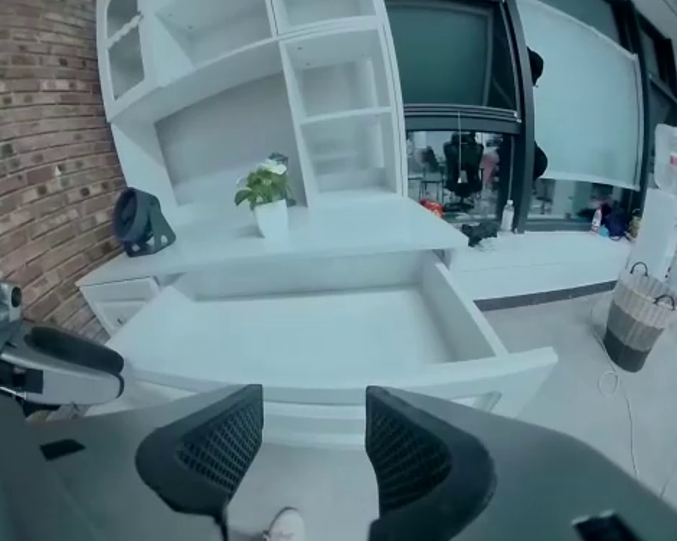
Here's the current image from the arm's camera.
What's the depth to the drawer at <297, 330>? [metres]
0.363 m

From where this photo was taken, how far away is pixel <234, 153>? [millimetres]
830 mm

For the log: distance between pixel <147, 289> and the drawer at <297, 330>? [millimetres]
362 mm

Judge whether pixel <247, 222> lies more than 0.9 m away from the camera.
no

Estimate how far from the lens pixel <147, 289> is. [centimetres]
38.2 cm

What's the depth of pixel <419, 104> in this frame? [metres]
0.993 m

